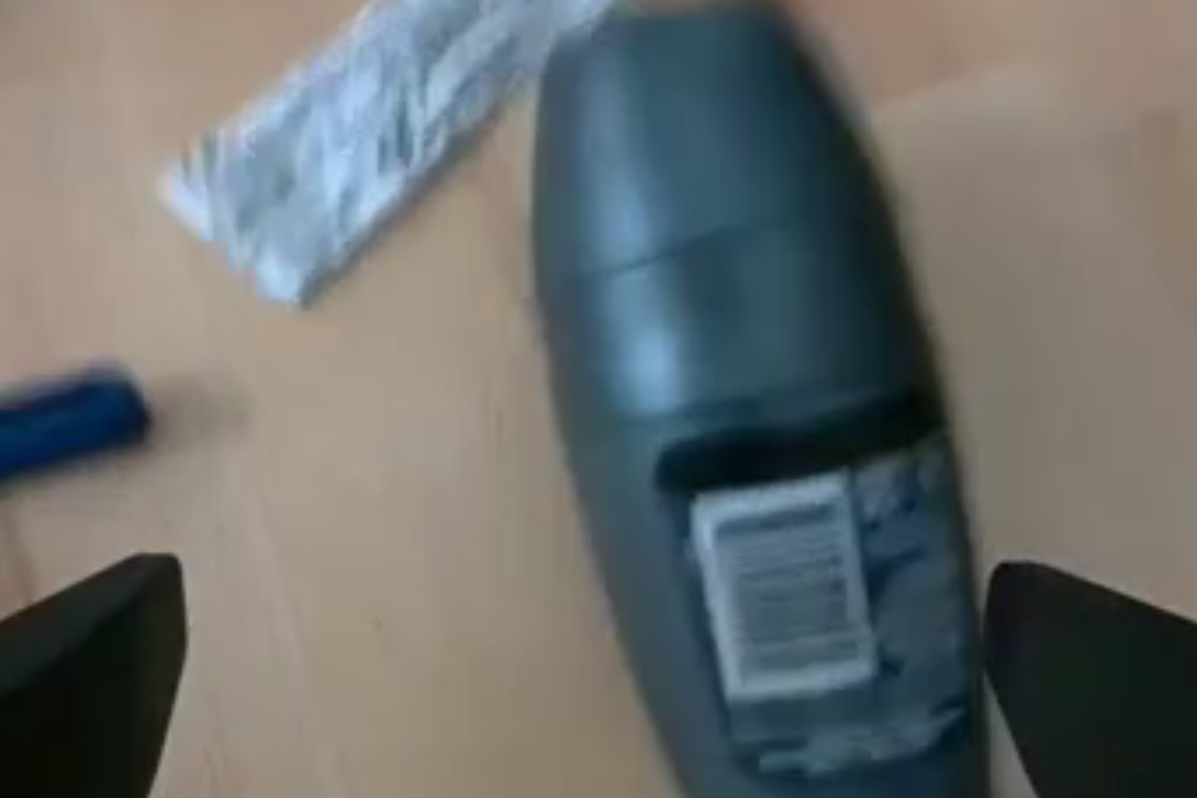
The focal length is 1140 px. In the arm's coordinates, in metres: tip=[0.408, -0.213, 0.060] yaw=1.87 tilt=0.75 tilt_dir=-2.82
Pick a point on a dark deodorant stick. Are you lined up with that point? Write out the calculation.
Dark deodorant stick: at (761, 617)
Where the gripper would land if it went straight down: (571, 703)
Error right in the image ≈ 0.019 m
Error up in the image ≈ 0.004 m
Image right, in the arm's axes = (cos(yaw), sin(yaw)) = (cos(1.87), sin(1.87)) = (-0.295, 0.956)
Image up, in the arm's axes = (-sin(yaw), cos(yaw)) = (-0.956, -0.295)
Move = error right × image right + error up × image up = 0.019 × (-0.295, 0.956) + 0.004 × (-0.956, -0.295) = (-0.009, 0.017) m
New position = tip + move = (0.408, -0.213) + (-0.009, 0.017) = (0.399, -0.196) m
Length of the move = √((-0.009)² + 0.017²) = 0.019 m
Lined up (within 0.02 m)? 0.019 < 0.02, so yes
